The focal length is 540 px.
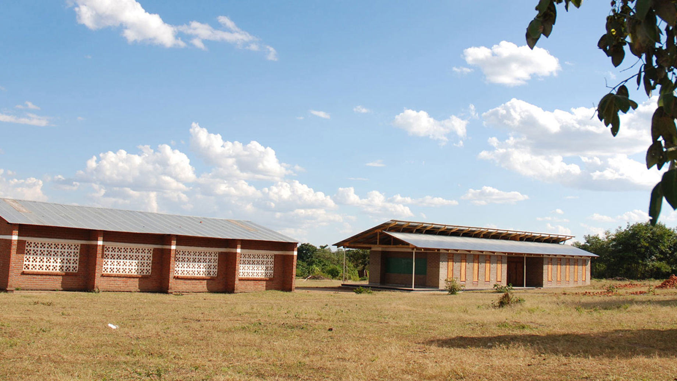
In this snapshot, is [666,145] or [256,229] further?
[256,229]

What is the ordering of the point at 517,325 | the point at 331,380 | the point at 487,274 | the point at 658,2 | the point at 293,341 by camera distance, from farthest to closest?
1. the point at 487,274
2. the point at 517,325
3. the point at 293,341
4. the point at 331,380
5. the point at 658,2

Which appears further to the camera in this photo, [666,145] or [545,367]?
[545,367]

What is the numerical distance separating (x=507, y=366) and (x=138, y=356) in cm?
616

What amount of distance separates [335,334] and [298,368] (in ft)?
12.1

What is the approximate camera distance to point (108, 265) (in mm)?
22594

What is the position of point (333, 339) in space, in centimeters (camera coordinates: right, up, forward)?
(-11, -318, 1164)

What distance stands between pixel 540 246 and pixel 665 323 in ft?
89.3

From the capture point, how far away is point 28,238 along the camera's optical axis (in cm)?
2064

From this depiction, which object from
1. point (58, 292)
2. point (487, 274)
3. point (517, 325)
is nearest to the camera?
point (517, 325)

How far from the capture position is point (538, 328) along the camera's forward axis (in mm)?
13484

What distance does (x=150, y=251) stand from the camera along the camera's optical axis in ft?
77.8

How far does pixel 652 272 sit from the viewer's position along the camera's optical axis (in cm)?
4700

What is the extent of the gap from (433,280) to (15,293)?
20.5 m

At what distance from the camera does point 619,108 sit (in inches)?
100

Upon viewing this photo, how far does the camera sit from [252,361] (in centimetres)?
923

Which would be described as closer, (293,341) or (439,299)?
(293,341)

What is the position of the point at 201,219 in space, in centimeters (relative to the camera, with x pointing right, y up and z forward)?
(-727, -152, 2883)

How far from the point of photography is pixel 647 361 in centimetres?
888

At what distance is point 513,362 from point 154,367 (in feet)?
19.0

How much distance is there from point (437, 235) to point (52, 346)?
28.0 meters

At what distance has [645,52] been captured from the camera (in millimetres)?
2861

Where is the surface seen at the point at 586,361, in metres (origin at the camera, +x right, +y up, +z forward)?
(4.12, -2.84, 9.05)
